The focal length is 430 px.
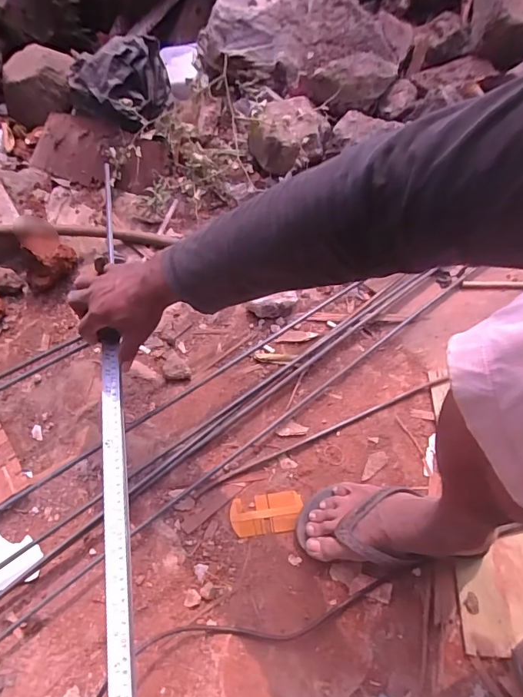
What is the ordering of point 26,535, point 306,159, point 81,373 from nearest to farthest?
point 26,535 → point 81,373 → point 306,159

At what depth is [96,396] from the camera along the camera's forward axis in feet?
2.138

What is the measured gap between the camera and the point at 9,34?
955 millimetres

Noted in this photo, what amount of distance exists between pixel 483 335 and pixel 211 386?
1.596 ft

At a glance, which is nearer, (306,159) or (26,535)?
(26,535)

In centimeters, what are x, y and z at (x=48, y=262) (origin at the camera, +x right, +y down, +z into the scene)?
(-35.1, -13.6, 70.0)

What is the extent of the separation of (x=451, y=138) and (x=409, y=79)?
0.761 metres

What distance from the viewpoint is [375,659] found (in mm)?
516

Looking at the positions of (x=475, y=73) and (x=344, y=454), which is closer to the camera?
(x=344, y=454)

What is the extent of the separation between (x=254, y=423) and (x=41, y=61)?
2.643 feet

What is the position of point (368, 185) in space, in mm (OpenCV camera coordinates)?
(73, -111, 332)

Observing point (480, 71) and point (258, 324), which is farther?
point (480, 71)

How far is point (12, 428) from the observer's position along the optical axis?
62.9cm

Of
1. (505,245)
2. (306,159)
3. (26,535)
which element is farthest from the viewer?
(306,159)

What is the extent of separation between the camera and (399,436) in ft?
2.140

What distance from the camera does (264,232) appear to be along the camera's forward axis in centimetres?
38.5

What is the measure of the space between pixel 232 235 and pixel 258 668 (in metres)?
0.513

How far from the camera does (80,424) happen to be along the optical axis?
63.2 cm

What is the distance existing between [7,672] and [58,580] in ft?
0.396

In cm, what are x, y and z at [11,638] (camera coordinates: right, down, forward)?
(-33.1, 38.3, 49.4)

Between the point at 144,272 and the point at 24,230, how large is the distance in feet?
1.248

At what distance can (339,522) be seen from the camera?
0.556m

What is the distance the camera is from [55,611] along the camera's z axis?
20.42 inches
